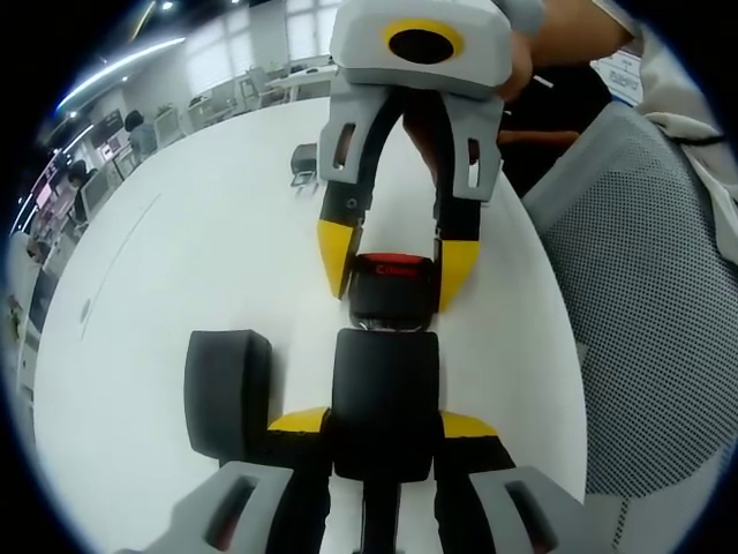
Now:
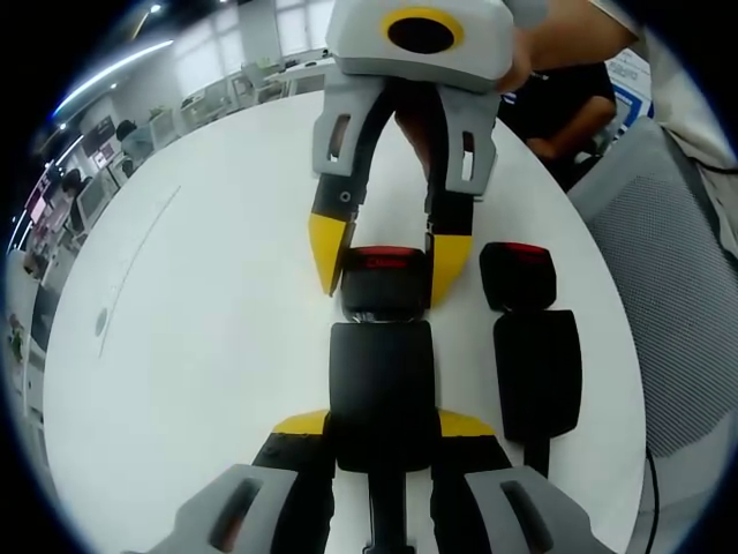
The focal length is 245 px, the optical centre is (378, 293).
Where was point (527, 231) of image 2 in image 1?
hidden
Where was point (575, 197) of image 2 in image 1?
[530, 202]
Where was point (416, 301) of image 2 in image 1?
moved
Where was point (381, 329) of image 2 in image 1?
moved
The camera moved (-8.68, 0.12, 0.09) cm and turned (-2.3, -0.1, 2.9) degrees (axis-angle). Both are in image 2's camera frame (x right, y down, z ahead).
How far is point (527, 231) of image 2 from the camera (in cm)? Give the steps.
In image 1: hidden, so can't triangulate
Depth ≈ 19.1 cm
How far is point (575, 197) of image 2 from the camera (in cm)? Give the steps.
In image 1: (530, 202)
Lens distortion: too large to triangulate
Depth ≈ 22.4 cm
